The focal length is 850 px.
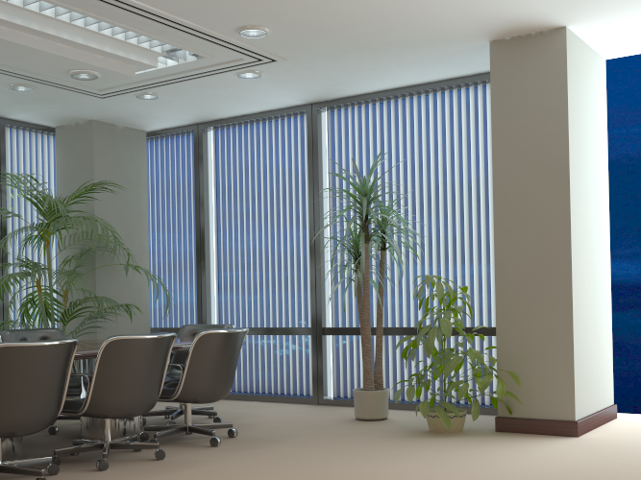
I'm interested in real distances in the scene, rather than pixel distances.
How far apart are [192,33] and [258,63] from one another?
0.93m

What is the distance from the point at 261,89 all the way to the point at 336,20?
2.03m

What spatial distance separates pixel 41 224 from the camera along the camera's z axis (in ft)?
27.1

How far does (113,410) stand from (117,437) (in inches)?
49.3

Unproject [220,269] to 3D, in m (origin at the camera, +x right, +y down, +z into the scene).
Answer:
(-1.11, 0.33, 9.40)

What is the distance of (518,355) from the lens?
6.44 meters

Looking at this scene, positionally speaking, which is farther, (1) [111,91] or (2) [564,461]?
(1) [111,91]

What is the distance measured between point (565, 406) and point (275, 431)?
227cm

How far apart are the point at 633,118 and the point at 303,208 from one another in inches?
1019

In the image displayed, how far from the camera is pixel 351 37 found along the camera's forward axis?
21.5ft

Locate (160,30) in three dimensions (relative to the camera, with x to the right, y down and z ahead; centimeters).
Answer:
(-116, -152, 628)

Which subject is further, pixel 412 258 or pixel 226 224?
pixel 226 224

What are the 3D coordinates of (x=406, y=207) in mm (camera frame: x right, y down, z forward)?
(773, -287, 7683)

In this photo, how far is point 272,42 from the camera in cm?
663

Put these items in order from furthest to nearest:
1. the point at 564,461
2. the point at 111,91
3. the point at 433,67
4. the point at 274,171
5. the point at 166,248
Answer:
the point at 166,248, the point at 274,171, the point at 111,91, the point at 433,67, the point at 564,461

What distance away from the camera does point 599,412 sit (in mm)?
6638

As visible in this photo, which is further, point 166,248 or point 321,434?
point 166,248

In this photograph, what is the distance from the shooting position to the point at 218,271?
9418 millimetres

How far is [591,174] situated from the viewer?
679 cm

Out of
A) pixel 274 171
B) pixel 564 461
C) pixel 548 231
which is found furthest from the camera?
pixel 274 171

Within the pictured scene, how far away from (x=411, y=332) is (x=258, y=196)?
2382 millimetres

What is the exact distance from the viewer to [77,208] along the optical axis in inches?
364

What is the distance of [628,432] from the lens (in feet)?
20.7
